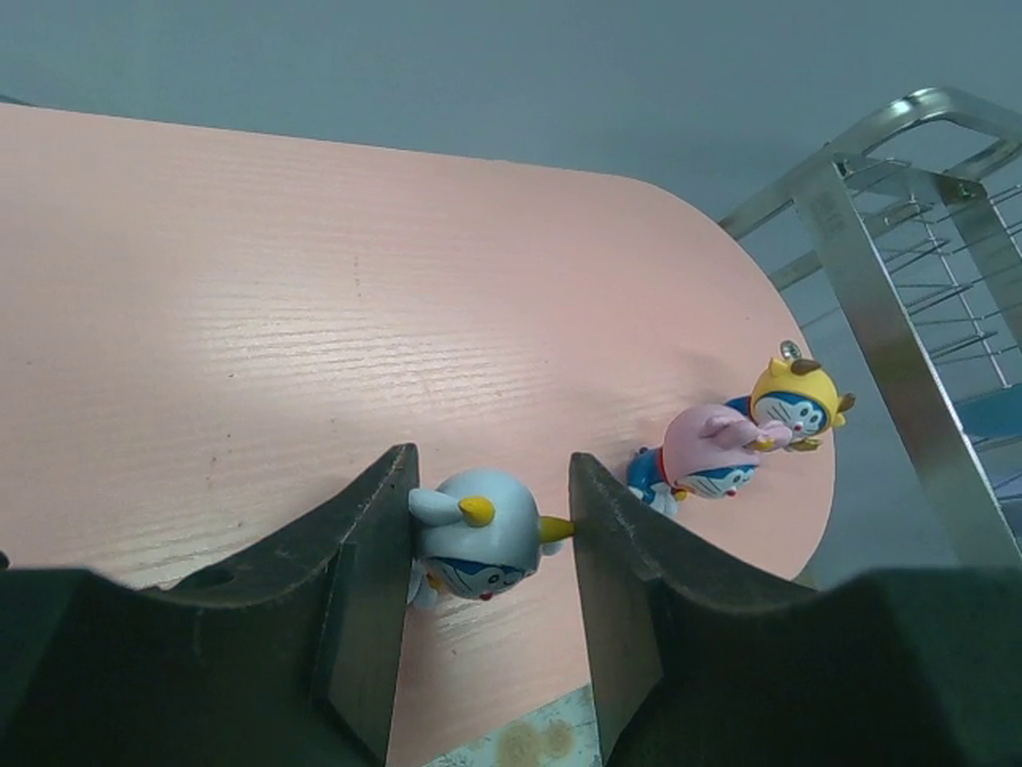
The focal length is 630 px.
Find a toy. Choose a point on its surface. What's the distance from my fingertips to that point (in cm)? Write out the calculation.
Where the fingertips would meet: pixel (492, 465), depth ≈ 14.9 cm
Toy: pixel (481, 542), depth ≈ 13.0 cm
Ahead = object depth − fingertip depth = 13.0 − 14.9 = -1.9 cm
Right of the fingertips ≈ -0.2 cm
Down from the fingertips ≈ 1.4 cm
Total distance = √(ahead² + right² + down²) = √((-1.9)² + (-0.2)² + 1.4²) = 2.4 cm
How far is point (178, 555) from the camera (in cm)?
13.8
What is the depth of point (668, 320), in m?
0.254
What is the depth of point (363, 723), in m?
0.084
